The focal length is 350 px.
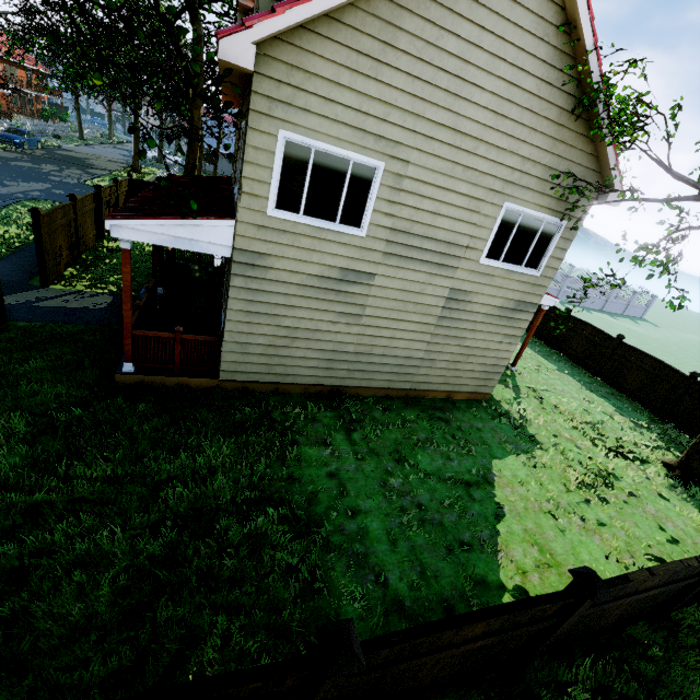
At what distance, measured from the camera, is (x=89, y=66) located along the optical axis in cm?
1521

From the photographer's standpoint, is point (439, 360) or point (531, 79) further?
point (439, 360)

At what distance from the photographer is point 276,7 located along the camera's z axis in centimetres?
499

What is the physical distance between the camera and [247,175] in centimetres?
607

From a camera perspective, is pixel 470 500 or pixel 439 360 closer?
pixel 470 500

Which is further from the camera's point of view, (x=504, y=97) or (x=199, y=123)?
(x=199, y=123)

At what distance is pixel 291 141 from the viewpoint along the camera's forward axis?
604 centimetres

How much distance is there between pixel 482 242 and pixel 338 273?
3501mm

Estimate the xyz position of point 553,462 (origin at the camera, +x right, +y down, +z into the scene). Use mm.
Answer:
(5113, 2810, 8773)

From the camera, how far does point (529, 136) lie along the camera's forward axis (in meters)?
7.17

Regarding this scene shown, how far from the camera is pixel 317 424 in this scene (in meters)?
7.88

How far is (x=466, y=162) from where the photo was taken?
7.07 meters

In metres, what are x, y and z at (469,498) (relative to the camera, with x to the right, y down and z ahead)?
(2.43, 3.01, 7.11)

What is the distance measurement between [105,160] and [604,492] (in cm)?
4857

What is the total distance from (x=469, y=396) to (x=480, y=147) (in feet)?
22.0

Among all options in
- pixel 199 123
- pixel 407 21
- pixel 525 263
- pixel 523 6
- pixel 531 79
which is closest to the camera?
pixel 407 21

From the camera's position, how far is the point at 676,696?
4.57 metres

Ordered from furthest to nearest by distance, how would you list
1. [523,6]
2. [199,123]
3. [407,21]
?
[199,123] → [523,6] → [407,21]

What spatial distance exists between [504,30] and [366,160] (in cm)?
317

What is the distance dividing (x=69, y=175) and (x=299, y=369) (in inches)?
1139

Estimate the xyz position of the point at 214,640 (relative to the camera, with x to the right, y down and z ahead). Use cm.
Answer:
(-151, 325, 392)

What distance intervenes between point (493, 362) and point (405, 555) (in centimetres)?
639

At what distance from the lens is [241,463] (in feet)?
20.9
